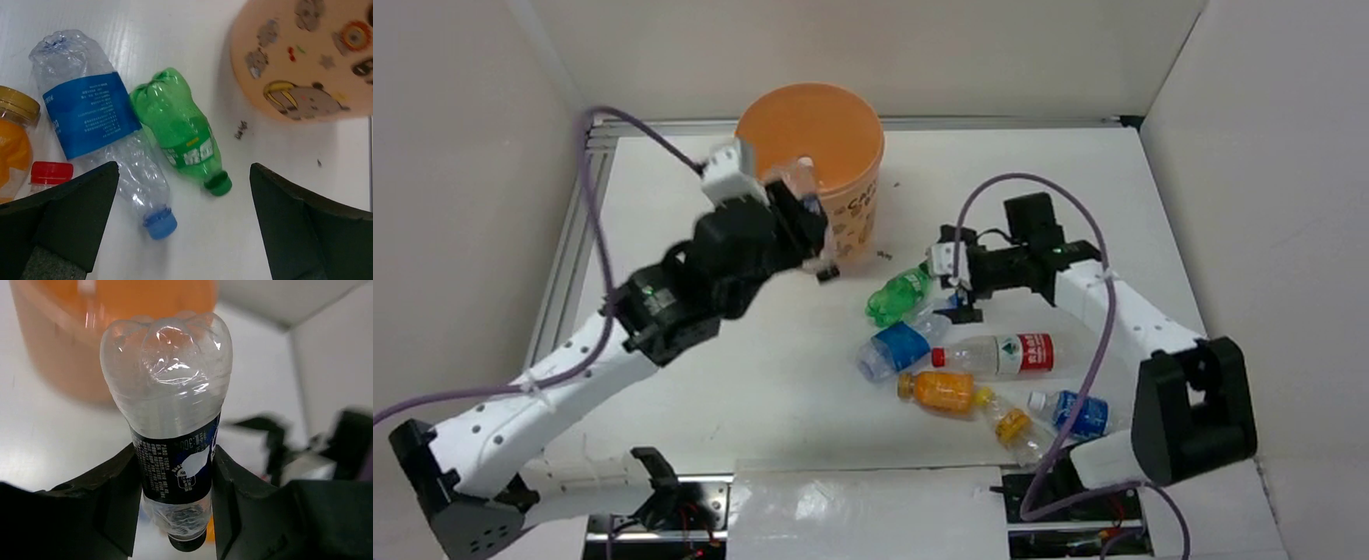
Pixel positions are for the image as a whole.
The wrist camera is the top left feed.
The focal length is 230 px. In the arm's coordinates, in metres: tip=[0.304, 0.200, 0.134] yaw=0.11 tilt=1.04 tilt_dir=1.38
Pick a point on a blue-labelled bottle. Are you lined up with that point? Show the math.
Blue-labelled bottle: at (87, 110)
Going straight down, the gripper lands at: (142, 164)
Error right in the image ≈ -0.057 m
Error up in the image ≈ 0.047 m
Image right, in the arm's axes = (cos(yaw), sin(yaw)) = (cos(0.11), sin(0.11)) = (0.994, 0.110)
Image up, in the arm's axes = (-sin(yaw), cos(yaw)) = (-0.110, 0.994)
Move = error right × image right + error up × image up = -0.057 × (0.994, 0.110) + 0.047 × (-0.110, 0.994) = (-0.062, 0.040) m
Target = tip + move = (0.304, 0.200) + (-0.062, 0.040) = (0.242, 0.240) m
Length of the move = √((-0.062)² + 0.040²) = 0.074 m
Lined up (within 0.02 m)? 0.074 ≥ 0.02, so no
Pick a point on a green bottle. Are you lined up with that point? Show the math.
Green bottle: at (178, 137)
Going straight down, the gripper lands at: (142, 164)
Error right in the image ≈ 0.025 m
Error up in the image ≈ 0.027 m
Image right, in the arm's axes = (cos(yaw), sin(yaw)) = (cos(0.11), sin(0.11)) = (0.994, 0.110)
Image up, in the arm's axes = (-sin(yaw), cos(yaw)) = (-0.110, 0.994)
Move = error right × image right + error up × image up = 0.025 × (0.994, 0.110) + 0.027 × (-0.110, 0.994) = (0.022, 0.030) m
Target = tip + move = (0.304, 0.200) + (0.022, 0.030) = (0.326, 0.230) m
Length of the move = √(0.022² + 0.030²) = 0.037 m
Lined up (within 0.02 m)? 0.037 ≥ 0.02, so no
